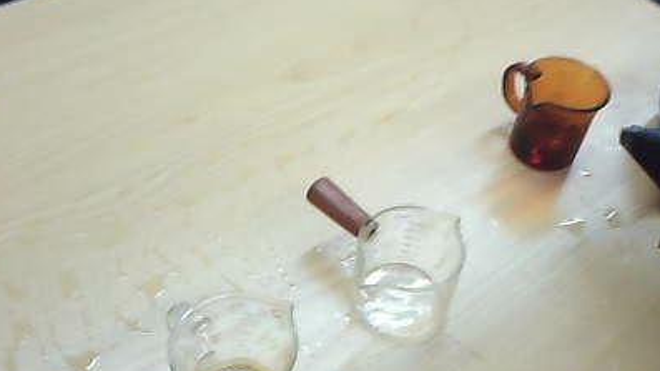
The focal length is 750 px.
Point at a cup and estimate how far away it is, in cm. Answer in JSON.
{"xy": [562, 92], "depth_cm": 53.8}
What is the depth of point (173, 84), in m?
0.562
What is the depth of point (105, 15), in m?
0.605
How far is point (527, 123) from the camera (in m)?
0.524
